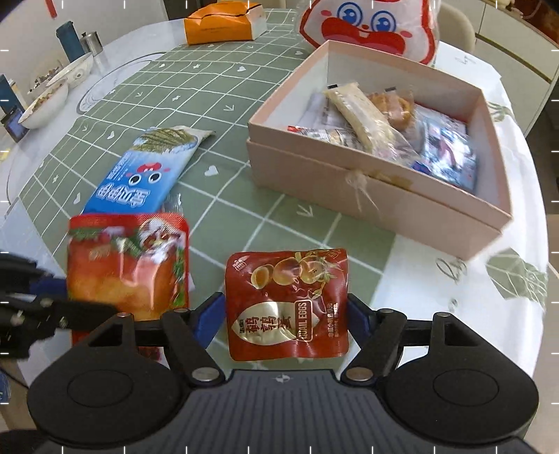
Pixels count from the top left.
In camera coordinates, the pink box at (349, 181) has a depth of 0.158 m.
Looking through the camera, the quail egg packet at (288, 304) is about 0.129 m away.
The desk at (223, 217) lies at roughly 0.214 m from the camera.
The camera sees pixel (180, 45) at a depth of 0.456 m.
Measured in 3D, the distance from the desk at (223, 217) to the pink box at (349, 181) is 0.109 m.
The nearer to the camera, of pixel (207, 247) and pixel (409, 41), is pixel (207, 247).
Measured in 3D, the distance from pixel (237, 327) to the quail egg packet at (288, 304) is 0.029 m.
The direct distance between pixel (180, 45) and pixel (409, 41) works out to 0.491 m.
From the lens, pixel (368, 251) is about 0.192 m away.
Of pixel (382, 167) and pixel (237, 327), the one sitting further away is pixel (382, 167).
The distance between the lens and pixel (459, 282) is 0.173 m.
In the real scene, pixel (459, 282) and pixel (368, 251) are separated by 0.084 m, point to point.
